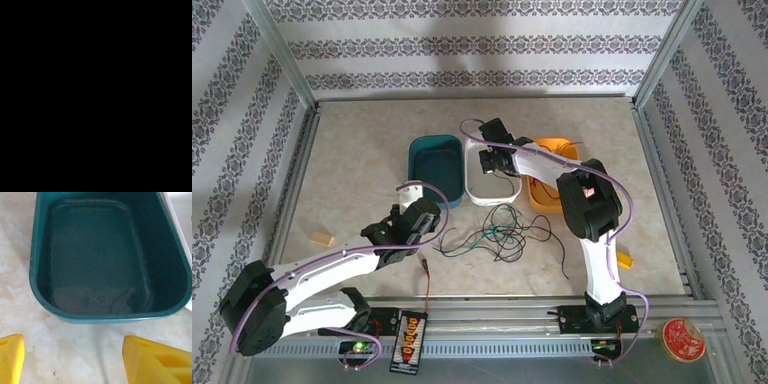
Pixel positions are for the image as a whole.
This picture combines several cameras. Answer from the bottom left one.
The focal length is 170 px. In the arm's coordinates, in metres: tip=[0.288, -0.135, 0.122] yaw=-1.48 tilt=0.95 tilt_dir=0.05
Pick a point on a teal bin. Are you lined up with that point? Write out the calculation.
Teal bin: pixel (92, 259)
Spot straight below the gripper: (67, 359)
Gap right in the picture ~ 0.034 m
Gap up in the picture ~ 0.133 m
Picture right, in the arm's axes = (cos(yaw), sin(yaw)) = (cos(-1.48), sin(-1.48)) = (0.091, -0.996)
Picture up, in the arm's axes = (-sin(yaw), cos(yaw)) = (0.996, 0.091)
Move = gap right * picture right + gap up * picture up = 0.034 * (0.091, -0.996) + 0.133 * (0.996, 0.091) = (0.136, -0.022) m
Goal = tip + move = (0.288, -0.135) + (0.136, -0.022) = (0.424, -0.157) m
Distance to move = sqrt(0.136**2 + (-0.022)**2) = 0.138 m
Lined up (within 0.02 m)? 0.138 >= 0.02, so no
